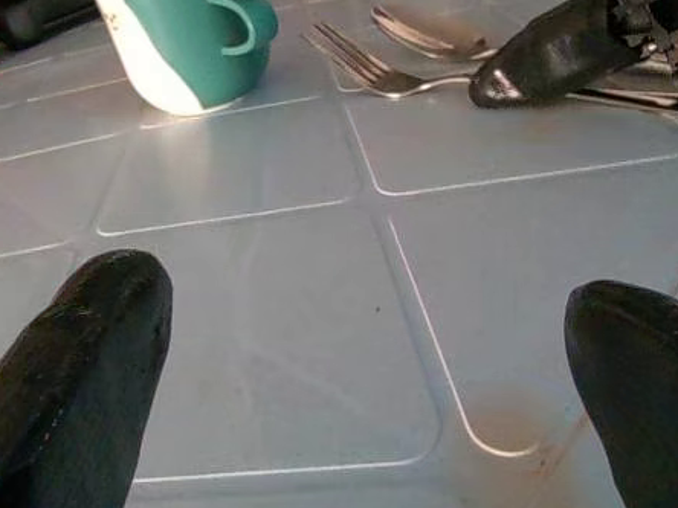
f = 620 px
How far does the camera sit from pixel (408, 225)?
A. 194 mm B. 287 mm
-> A. 194 mm
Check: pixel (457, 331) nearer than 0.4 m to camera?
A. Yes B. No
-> A. Yes
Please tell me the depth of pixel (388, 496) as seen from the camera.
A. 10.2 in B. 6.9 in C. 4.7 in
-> C. 4.7 in
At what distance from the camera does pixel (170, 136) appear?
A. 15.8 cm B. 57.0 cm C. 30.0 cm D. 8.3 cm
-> C. 30.0 cm
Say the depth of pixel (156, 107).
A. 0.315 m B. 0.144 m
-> A. 0.315 m
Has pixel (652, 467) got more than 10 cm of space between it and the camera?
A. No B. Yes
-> A. No
